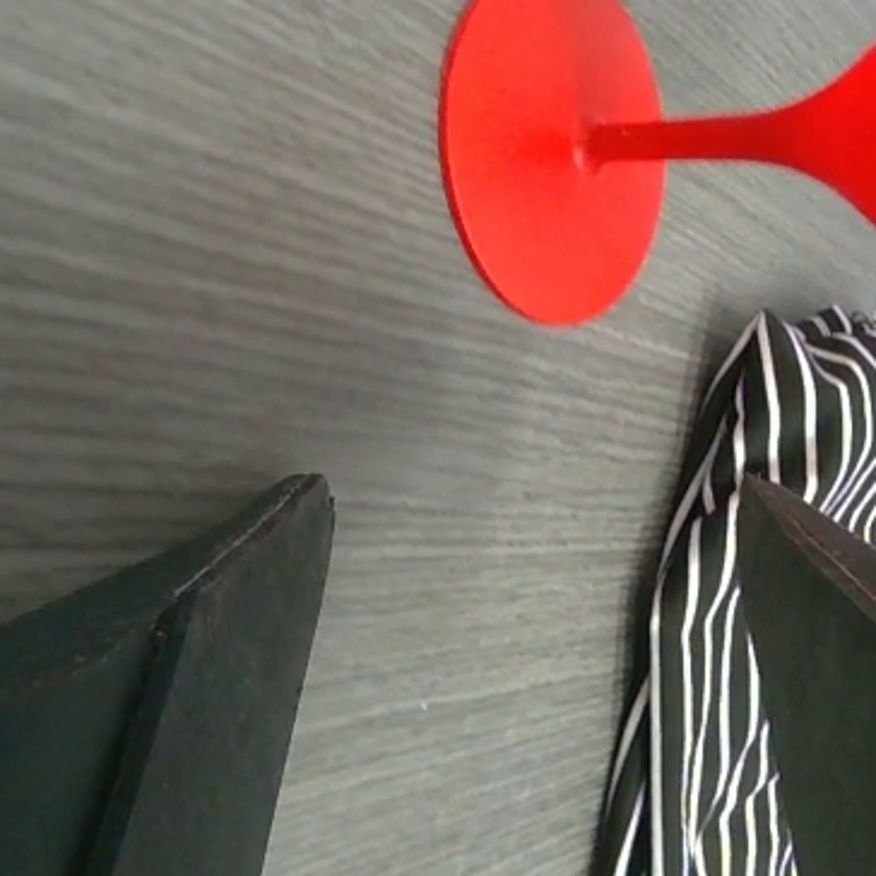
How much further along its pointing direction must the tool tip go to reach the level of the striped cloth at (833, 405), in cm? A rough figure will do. Approx. 7 cm
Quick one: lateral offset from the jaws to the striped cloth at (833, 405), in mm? 77 mm to the right
